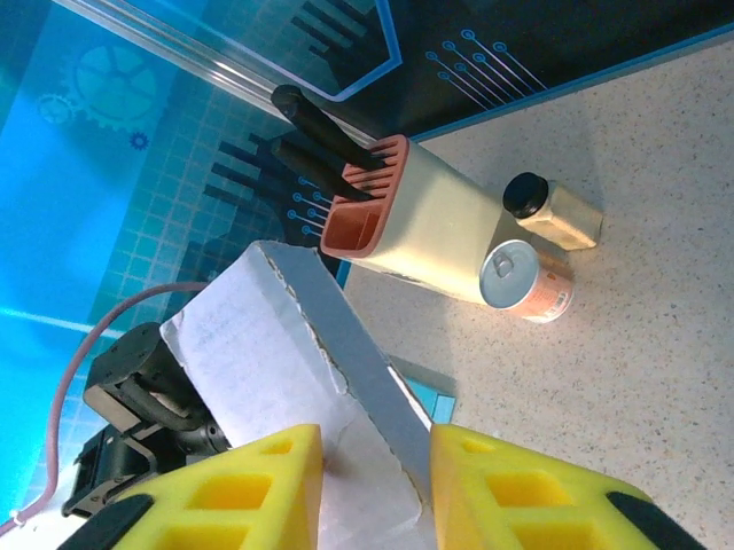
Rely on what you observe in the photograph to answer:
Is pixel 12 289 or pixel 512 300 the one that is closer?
pixel 512 300

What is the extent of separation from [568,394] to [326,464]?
0.40 metres

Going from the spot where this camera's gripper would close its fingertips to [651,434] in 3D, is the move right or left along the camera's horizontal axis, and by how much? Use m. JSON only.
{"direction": "right", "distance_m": 0.229}

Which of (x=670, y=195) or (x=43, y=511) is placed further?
(x=670, y=195)

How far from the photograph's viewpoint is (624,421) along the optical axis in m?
0.38

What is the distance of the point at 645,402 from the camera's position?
374mm

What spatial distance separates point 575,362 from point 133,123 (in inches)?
29.70

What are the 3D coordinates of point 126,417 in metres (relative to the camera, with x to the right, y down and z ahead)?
(-0.177, 0.101, 0.326)

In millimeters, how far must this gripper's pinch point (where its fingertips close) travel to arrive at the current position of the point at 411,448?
11

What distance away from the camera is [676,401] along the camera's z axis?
35.5 cm

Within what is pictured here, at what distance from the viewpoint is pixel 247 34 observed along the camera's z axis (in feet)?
2.30

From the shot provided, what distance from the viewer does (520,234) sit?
52.2 cm

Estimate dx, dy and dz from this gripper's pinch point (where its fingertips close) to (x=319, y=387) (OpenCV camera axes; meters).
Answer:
(-0.012, -0.011, 0.006)

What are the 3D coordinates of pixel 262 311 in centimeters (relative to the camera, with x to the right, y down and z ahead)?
(-2.5, 0.7, 10.5)

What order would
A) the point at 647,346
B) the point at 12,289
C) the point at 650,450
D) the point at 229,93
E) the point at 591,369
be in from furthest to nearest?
1. the point at 229,93
2. the point at 12,289
3. the point at 591,369
4. the point at 647,346
5. the point at 650,450

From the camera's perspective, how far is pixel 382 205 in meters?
0.43

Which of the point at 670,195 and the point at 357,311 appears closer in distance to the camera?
the point at 670,195

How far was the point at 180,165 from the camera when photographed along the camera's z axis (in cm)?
78.7

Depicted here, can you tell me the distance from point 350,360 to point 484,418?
0.45 m

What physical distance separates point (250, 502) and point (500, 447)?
0.04 meters

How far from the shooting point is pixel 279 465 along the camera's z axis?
0.236ft

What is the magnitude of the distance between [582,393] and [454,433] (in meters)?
0.39

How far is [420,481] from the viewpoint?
3.64 inches

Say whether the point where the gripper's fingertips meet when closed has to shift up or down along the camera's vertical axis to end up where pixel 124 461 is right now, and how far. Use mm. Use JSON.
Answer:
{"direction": "down", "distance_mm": 107}

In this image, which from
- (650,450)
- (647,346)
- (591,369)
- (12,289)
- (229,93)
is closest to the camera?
(650,450)

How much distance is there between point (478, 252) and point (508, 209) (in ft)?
0.24

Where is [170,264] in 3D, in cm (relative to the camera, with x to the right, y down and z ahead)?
(-35.1, -2.8, 79.2)
